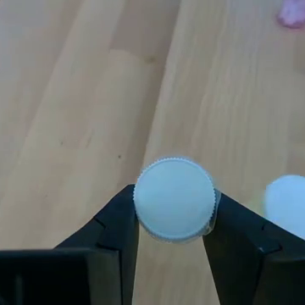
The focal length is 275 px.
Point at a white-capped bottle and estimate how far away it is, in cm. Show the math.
Position in the image: (175, 201)
Edges: (134, 190), (217, 209)
Apparent size = √((217 − 134)² + (209 − 190)²) = 85 px
Real size ≈ 2.8 cm
Depth = focal length × real size / apparent size = 275 × 2.8 / 85 = 9.1 cm
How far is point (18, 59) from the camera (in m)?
0.275
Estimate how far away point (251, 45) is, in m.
0.210
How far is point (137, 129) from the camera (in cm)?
24.3
